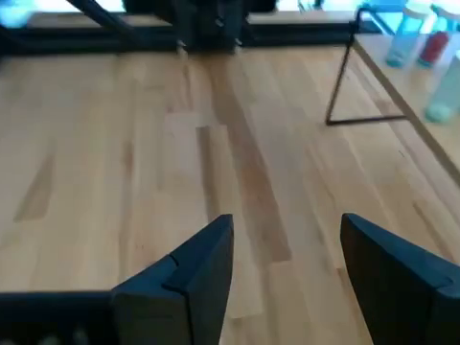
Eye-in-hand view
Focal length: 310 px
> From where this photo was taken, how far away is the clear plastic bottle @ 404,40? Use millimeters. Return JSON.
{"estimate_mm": 330}
